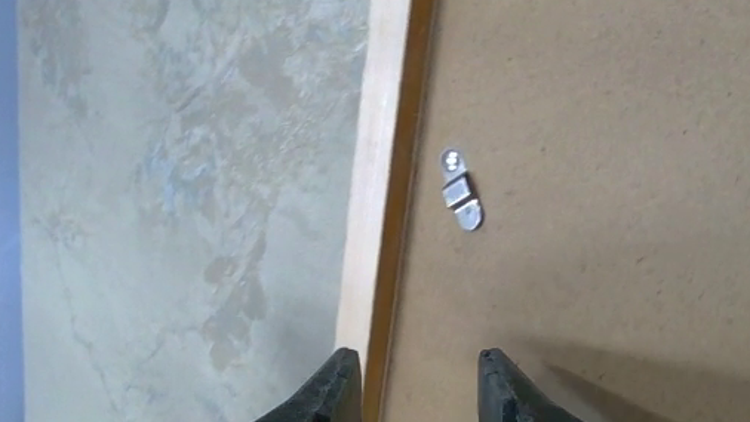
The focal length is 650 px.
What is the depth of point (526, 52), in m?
0.160
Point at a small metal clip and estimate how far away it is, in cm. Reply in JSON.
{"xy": [458, 188], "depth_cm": 17.4}
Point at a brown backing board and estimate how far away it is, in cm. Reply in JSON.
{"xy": [734, 104], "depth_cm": 12.9}
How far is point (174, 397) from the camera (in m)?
0.323
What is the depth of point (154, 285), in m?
0.322
